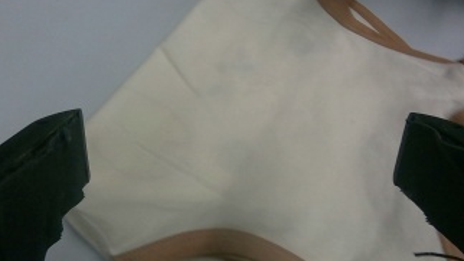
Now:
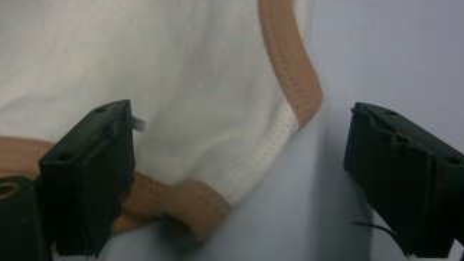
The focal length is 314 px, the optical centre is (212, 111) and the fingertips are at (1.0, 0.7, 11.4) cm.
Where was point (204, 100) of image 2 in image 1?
[394, 258]
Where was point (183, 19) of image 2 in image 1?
[377, 189]
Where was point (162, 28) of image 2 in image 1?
[363, 191]
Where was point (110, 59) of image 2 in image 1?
[326, 202]
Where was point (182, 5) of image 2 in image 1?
[376, 177]
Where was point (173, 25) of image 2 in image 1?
[370, 191]
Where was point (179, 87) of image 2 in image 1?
[376, 241]
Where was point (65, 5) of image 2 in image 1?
[291, 146]
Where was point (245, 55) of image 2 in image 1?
[422, 234]
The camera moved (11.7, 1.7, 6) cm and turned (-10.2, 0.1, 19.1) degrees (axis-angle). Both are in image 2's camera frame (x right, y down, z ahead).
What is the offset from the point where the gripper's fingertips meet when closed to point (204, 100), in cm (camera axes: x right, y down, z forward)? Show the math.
Match in image 1: (394, 258)
Lens distortion: small
Corrected for the turn = (394, 258) rotated by (10.2, -0.1, -19.1) degrees = (412, 133)
Disparity in x = 412 - 204 = 208 px
Pixels from centre = 412 - 212 = 200 px
Depth = (focal length × move right - pixels from centre × move ahead) / disparity = (314 × 11.7 - 200 × 6) / 208 = (3673.8 - 1200) / 208 = 2473.8 / 208 = 11.9 cm
Right of the camera = (x - centre x) × depth / focal length = (204 - 212) × 11.9 / 314 = -0.3 cm
Down from the camera = (y - centre y) × depth / focal length = (100 - 111) × 11.9 / 314 = -0.4 cm
Offset = (right, down, depth) - fingertips = (-0.3, -0.4, 11.9) - (1.0, 0.7, 11.4) = (-1.3, -1.1, 0.5) cm
Between the fingers? maybe
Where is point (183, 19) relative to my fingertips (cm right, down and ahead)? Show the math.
Match in image 1: (377, 189)
Lens distortion: small
Corrected for the turn = (377, 189) rotated by (10.2, -0.1, -19.1) degrees = (381, 76)
Disparity in x = 381 - 183 = 198 px
Pixels from centre = 381 - 212 = 169 px
Depth = (focal length × move right - pixels from centre × move ahead) / disparity = (314 × 11.7 - 169 × 6) / 198 = (3673.8 - 1014) / 198 = 2659.8 / 198 = 13.4 cm
Right of the camera = (x - centre x) × depth / focal length = (183 - 212) × 13.4 / 314 = -1.2 cm
Down from the camera = (y - centre y) × depth / focal length = (19 - 111) × 13.4 / 314 = -3.9 cm
Offset = (right, down, depth) - fingertips = (-1.2, -3.9, 13.4) - (1.0, 0.7, 11.4) = (-2.2, -4.6, 2.0) cm
Between the fingers? no
